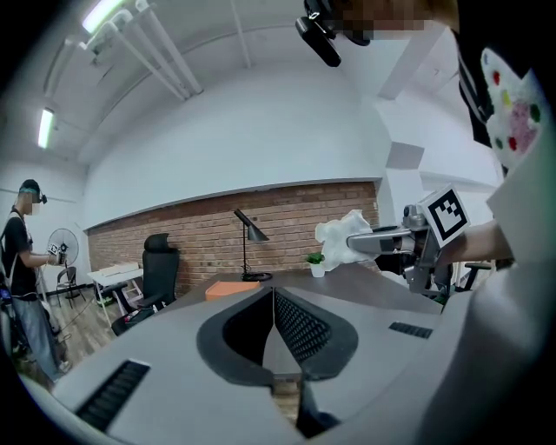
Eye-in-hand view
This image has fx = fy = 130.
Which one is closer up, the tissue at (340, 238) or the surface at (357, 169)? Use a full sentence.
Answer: When the tissue at (340, 238) and the surface at (357, 169) are compared by distance to the camera, the closer is the tissue at (340, 238).
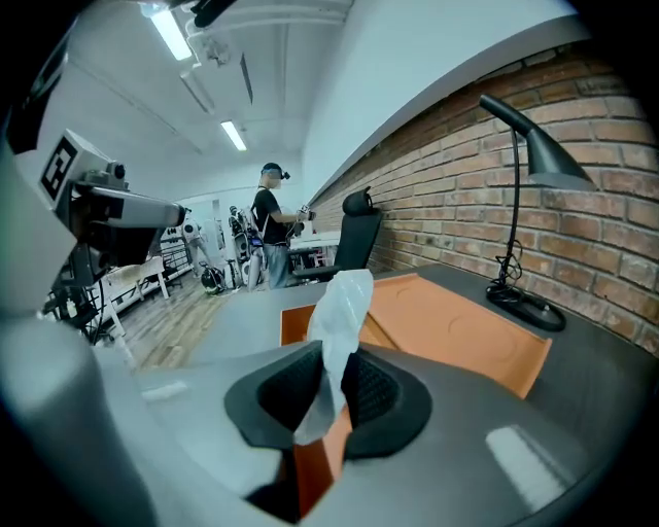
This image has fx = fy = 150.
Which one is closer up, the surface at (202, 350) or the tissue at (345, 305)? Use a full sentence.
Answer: When the surface at (202, 350) and the tissue at (345, 305) are compared by distance to the camera, the closer is the tissue at (345, 305).
